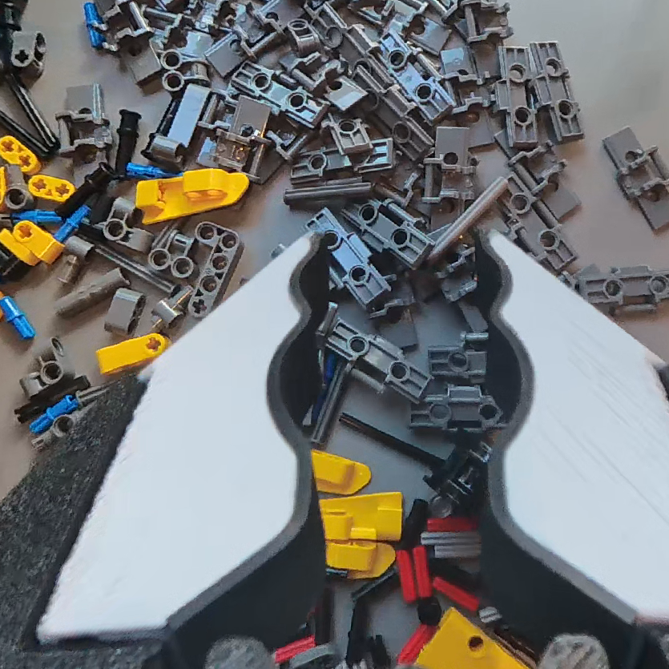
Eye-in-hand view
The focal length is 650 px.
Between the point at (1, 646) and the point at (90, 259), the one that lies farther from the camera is the point at (90, 259).
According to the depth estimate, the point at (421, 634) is 0.208m from the camera.
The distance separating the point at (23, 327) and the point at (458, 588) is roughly 0.166m.
